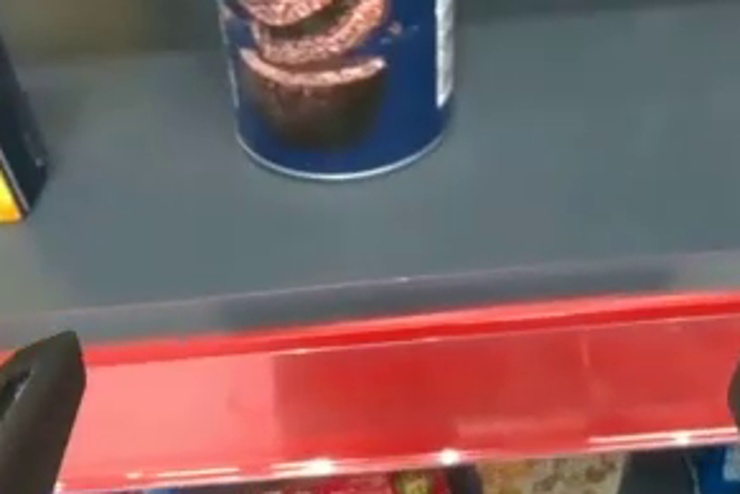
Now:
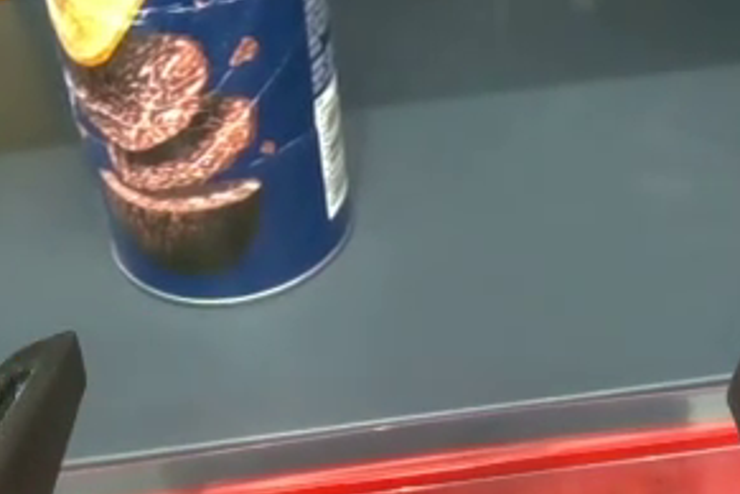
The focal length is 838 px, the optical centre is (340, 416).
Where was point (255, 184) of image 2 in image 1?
[381, 63]
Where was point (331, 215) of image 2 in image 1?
[439, 104]
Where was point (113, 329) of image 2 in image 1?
[240, 198]
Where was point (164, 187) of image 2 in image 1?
[301, 60]
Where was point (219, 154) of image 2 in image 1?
[355, 30]
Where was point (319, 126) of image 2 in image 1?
[438, 14]
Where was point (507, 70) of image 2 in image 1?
out of view
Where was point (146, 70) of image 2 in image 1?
out of view
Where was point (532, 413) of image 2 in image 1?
[621, 271]
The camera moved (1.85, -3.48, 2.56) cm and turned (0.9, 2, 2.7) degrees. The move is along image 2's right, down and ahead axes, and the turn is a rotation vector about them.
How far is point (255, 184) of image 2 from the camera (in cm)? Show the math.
In image 1: (381, 63)
Lens distortion: small
Corrected for the turn = (381, 63) rotated by (-0.9, -2, -2.7) degrees = (335, 78)
Parallax in y = 78 - 184 = -106 px
Pixels from centre = 78 - 416 = -338 px
Depth = (focal length · move down - pixels from centre · move ahead) / parallax = (838 · (-3.48) - (-338) · 2.56) / (-106) = (-2916.24 - (-865.28)) / (-106) = -2050.96 / (-106) = 19.3 cm
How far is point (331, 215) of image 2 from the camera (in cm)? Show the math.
In image 1: (439, 104)
Lens distortion: small
Corrected for the turn = (439, 104) rotated by (-0.9, -2, -2.7) degrees = (395, 116)
Parallax in y = 116 - 215 = -99 px
Pixels from centre = 116 - 416 = -300 px
Depth = (focal length · move down - pixels from centre · move ahead) / parallax = (838 · (-3.48) - (-300) · 2.56) / (-99) = (-2916.24 - (-768)) / (-99) = -2148.24 / (-99) = 21.7 cm
